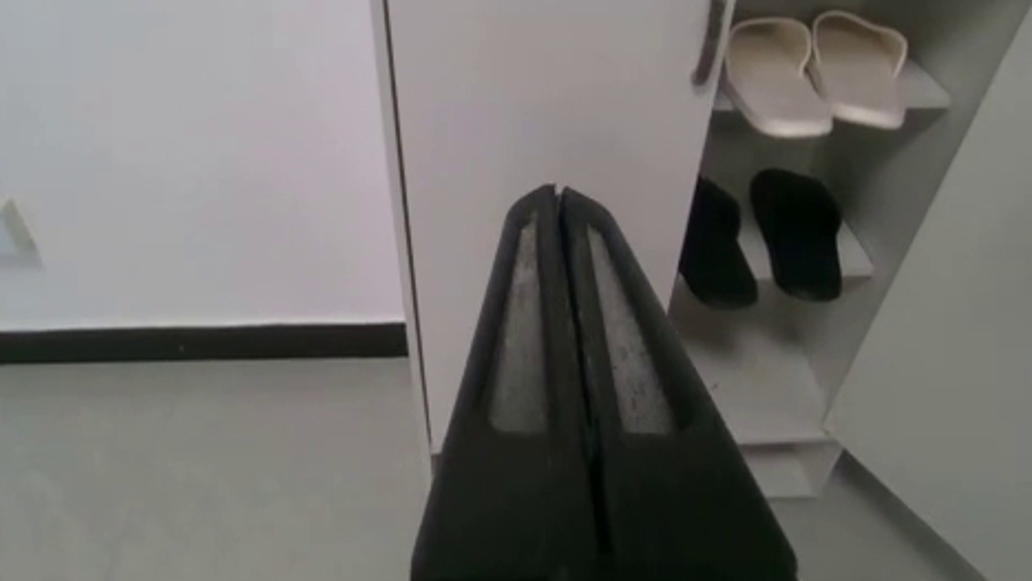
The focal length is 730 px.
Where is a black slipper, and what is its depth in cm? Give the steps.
Pixel: (794, 204)
Opposite edges: (763, 234), (836, 234)
Size in pixels = 836 − 763 = 73 px
True size ≈ 7.4 cm
Depth = focal length × true size / size in pixels = 730 × 7.4 / 73 = 74.0 cm
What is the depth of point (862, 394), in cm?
75.8
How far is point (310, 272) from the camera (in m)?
0.970
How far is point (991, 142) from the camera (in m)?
0.566
